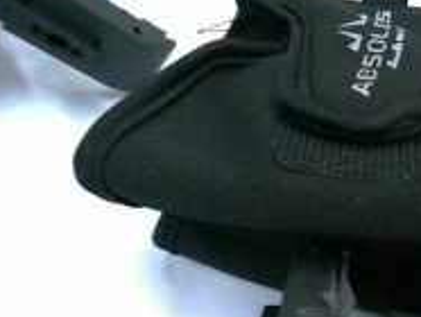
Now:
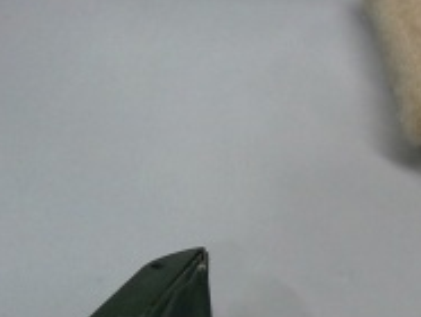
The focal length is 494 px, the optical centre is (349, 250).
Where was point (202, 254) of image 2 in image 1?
on the gripper
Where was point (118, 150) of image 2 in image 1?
out of view
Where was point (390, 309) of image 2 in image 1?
out of view
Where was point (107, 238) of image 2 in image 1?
out of view
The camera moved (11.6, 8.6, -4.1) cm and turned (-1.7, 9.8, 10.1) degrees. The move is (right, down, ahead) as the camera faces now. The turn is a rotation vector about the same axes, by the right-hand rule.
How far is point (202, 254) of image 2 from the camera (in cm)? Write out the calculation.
Same point in image 1: it moves with the camera, so can't triangulate
Depth by eye ≈ 8.8 cm
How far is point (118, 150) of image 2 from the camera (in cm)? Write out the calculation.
Same point in image 1: out of view, so can't triangulate
Depth by eye ≈ 13.2 cm
